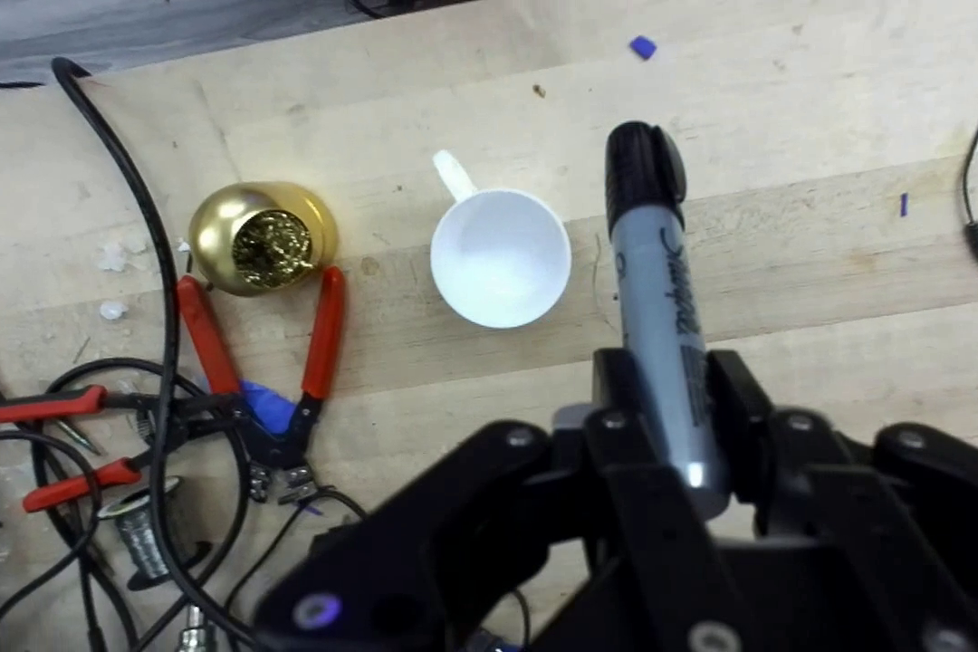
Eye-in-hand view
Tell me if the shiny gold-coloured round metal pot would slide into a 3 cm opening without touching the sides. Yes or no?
No.

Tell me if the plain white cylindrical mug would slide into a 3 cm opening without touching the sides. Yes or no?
No.

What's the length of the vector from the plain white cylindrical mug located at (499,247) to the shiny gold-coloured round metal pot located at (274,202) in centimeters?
12.9 cm.

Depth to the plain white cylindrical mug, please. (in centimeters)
36.3 cm.

